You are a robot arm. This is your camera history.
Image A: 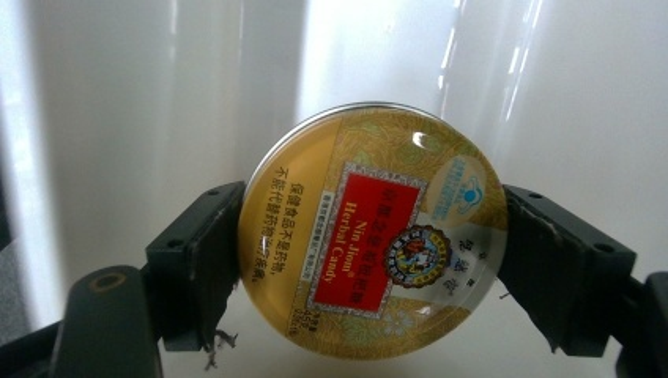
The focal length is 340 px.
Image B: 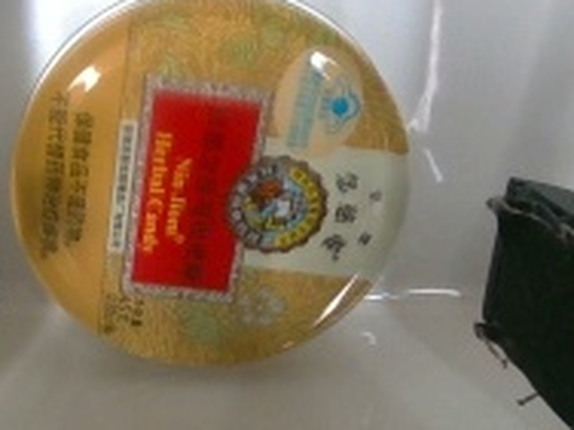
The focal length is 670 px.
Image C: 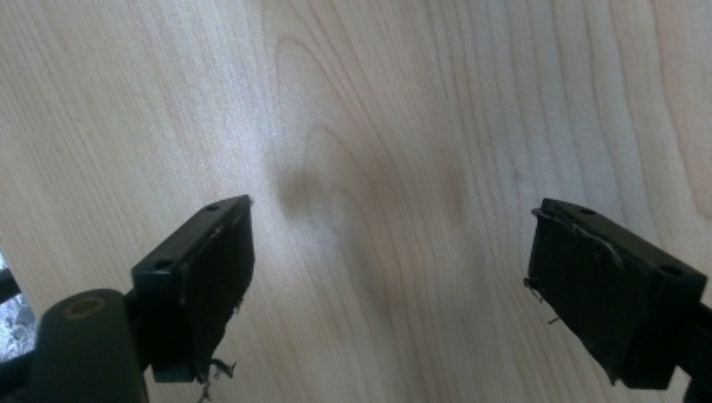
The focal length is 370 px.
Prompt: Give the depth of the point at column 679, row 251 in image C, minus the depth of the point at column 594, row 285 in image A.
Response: 6.3 centimeters

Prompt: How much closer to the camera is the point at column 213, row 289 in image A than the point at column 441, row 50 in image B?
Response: 8.3 centimeters

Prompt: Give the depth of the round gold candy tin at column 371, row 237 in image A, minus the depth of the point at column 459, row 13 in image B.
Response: -7.3 centimeters

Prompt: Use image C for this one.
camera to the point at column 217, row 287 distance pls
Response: 7.6 centimeters

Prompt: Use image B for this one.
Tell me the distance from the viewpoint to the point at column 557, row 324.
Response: 9.3 centimeters

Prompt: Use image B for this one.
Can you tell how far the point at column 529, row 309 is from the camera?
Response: 9.9 centimeters

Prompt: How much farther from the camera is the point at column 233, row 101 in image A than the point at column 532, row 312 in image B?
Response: 9.1 centimeters

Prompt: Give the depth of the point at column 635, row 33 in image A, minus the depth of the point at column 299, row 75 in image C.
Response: 6.8 centimeters

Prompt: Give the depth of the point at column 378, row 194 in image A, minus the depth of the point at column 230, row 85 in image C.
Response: -4.1 centimeters

